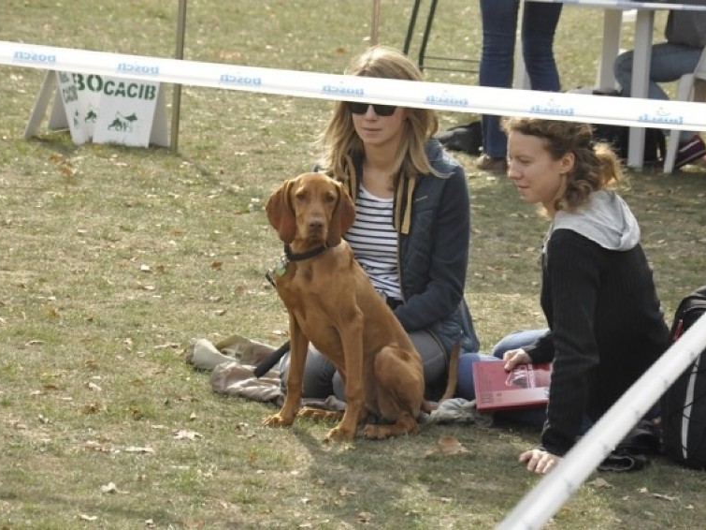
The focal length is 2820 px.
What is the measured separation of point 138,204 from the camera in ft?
58.1

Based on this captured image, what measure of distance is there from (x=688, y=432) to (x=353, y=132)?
2.19 meters

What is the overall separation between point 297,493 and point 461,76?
21.4m

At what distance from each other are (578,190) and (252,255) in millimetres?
6702

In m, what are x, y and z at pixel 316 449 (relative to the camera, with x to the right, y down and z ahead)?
(-0.13, 0.64, 9.83)

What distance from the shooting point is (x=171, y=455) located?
947 cm

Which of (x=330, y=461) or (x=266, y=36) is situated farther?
(x=266, y=36)

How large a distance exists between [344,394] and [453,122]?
521 inches

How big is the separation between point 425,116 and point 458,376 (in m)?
1.07

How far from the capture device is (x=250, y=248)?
1627cm

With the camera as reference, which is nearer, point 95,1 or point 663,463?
point 663,463

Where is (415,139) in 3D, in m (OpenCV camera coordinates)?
(0.24, -0.48, 10.91)

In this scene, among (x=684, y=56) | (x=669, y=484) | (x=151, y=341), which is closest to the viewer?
(x=669, y=484)

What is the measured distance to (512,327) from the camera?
1370 cm

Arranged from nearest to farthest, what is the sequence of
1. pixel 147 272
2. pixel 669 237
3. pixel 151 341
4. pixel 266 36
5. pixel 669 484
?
pixel 669 484, pixel 151 341, pixel 147 272, pixel 669 237, pixel 266 36

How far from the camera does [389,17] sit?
1439 inches

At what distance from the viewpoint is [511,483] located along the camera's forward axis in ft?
30.7

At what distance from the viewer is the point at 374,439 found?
10172mm

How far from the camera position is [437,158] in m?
11.0

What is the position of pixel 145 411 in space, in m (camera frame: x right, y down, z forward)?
(-0.77, 0.54, 10.46)

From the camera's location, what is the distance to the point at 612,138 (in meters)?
20.7

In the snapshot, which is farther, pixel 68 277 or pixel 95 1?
pixel 95 1

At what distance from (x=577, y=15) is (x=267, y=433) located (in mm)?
28090
